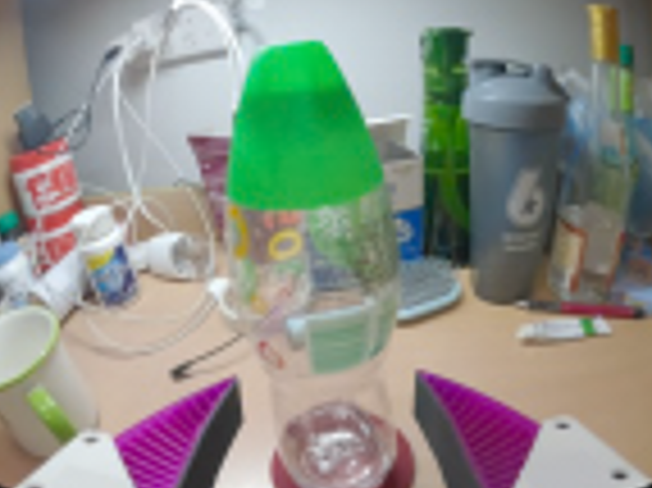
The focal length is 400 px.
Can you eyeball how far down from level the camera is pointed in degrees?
28
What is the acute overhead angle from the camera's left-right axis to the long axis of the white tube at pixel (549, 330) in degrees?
13
